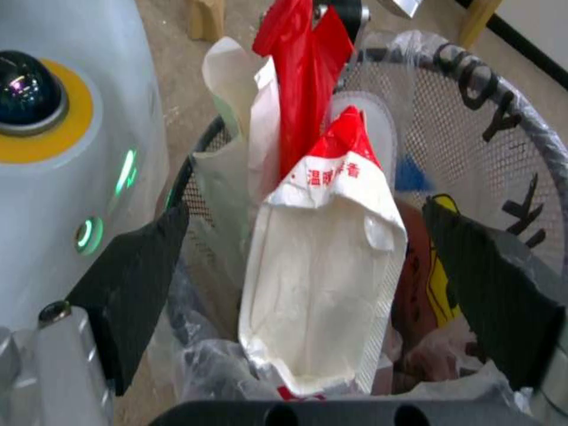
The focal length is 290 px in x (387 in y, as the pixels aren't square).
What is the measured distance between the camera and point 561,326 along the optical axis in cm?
6.7

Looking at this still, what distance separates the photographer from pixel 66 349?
0.201 ft

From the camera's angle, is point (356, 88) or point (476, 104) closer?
point (476, 104)

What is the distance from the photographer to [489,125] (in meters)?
0.192

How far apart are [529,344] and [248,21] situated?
862mm

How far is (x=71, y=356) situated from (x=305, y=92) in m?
0.167

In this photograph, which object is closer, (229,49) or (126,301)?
(126,301)

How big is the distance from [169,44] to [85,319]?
70.9 cm

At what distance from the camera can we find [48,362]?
59 mm

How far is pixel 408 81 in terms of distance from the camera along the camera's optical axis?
8.98 inches

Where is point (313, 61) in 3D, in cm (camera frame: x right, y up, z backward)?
(2.0, 7.5, -18.9)

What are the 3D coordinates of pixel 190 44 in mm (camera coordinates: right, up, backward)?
(-224, 304, -687)

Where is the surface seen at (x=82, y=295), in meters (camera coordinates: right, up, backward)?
(-0.051, -0.015, -0.072)

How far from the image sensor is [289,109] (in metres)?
0.190

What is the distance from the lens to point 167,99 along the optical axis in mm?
584

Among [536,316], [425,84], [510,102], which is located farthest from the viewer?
[425,84]

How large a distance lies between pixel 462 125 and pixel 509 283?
6.30 inches

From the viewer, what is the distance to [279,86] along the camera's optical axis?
0.613 ft

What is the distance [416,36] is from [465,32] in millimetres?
1298

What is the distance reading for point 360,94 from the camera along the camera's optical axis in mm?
239

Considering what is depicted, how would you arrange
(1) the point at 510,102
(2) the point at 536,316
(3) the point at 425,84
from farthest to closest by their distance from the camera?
(3) the point at 425,84, (1) the point at 510,102, (2) the point at 536,316

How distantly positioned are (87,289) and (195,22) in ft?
2.411

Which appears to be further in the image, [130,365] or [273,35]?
[273,35]
